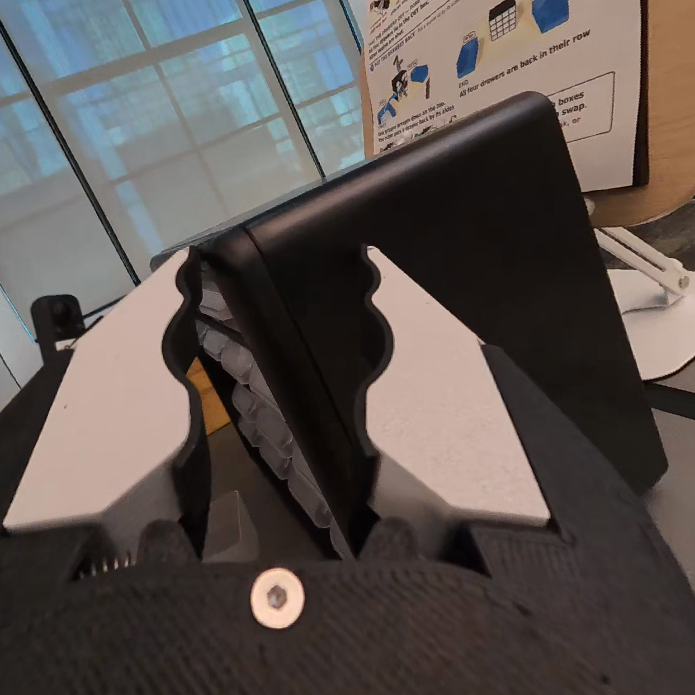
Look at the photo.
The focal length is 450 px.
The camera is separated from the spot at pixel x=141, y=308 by 0.1 m.
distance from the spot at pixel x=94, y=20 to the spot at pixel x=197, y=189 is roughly 1.2 m
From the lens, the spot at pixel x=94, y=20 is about 2.4 m away.
